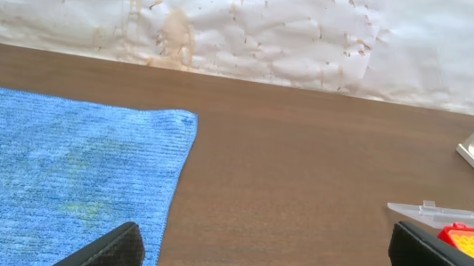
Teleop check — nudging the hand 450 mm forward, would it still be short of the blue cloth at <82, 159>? No
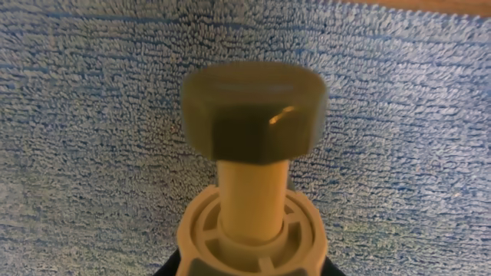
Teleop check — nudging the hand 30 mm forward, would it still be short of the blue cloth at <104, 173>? No
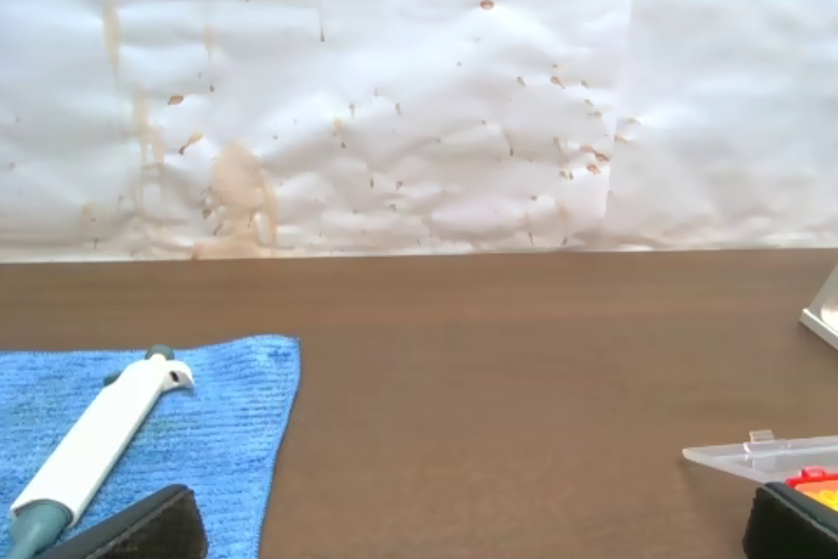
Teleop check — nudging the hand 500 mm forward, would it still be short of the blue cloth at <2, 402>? No
